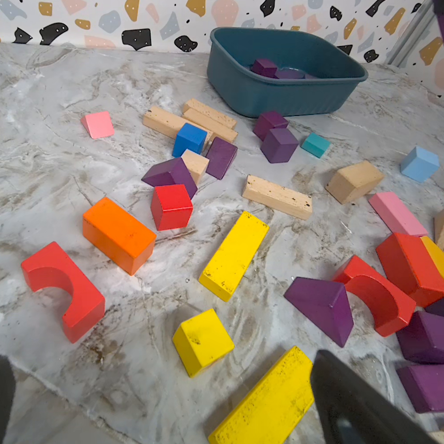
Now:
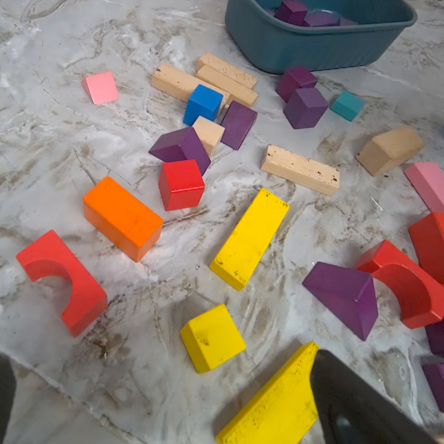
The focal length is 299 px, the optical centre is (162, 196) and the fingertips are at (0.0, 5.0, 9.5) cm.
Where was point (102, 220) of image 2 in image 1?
[100, 235]
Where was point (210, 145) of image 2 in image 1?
[196, 173]
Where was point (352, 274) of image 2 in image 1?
[327, 284]
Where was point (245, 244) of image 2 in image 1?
[230, 258]
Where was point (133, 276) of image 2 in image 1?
[128, 288]
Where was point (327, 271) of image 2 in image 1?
[305, 283]
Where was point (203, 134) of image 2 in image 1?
[190, 164]
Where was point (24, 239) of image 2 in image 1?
[25, 254]
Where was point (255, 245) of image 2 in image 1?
[240, 260]
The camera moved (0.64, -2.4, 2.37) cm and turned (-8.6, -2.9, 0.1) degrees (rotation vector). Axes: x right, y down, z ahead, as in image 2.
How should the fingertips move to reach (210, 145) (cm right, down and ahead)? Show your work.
Match in image 1: (196, 173)
Lens distortion: small, but non-square pixels can throw off triangulation
Depth ≈ 28.9 cm
Right of the camera ≈ 4.6 cm
Down from the camera ≈ -4.7 cm
From the fingertips = (right, down, depth) − fingertips = (4.6, -4.7, 28.9) − (0.0, 5.0, 9.5) = (4.6, -9.7, 19.4) cm
Would closing now pinch that exact spot? no
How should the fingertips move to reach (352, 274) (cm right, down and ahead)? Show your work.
Match in image 1: (327, 284)
Lens distortion: small
With the camera's turn undone = (327, 284) rotated by (8.6, 2.9, -0.1) degrees = (342, 238)
Shift in y = 238 − 274 = -36 px
Pixels from centre = 238 − 196 = 42 px
Depth = (focal length × move down − pixels from centre × move ahead) ÷ shift = (299 × (-2.4) − 42 × 2.37) ÷ (-36) = (-717.6 − 99.54) ÷ (-36) = -817.14 ÷ (-36) = 22.7 cm
Right of the camera ≈ 14.4 cm
Down from the camera ≈ 5.5 cm
From the fingertips = (right, down, depth) − fingertips = (14.4, 5.5, 22.7) − (0.0, 5.0, 9.5) = (14.4, 0.5, 13.2) cm
Would closing now pinch that exact spot? no
